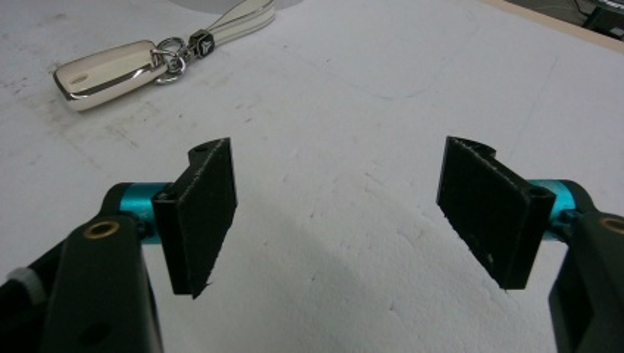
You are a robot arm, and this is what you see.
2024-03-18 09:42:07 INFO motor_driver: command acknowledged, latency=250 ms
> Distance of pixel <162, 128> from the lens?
About 20.0 cm
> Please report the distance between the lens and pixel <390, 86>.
About 23.7 cm
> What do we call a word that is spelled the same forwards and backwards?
A word that reads the same in both directions is called a palindrome.
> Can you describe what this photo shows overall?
Two black gripper fingers with teal parts reach in from the left and right over a mostly empty, scuffed white surface. A cream key fob with shiny metal edging and a strap lies near the upper left. The gap between the fingers is empty.
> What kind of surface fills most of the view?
It is a flat white surface with scuffs and small marks.
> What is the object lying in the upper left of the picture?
A car key fob with a strap
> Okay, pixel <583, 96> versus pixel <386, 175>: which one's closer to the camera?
Pixel <386, 175>
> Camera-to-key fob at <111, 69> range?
About 21.1 cm
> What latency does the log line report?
250 ms
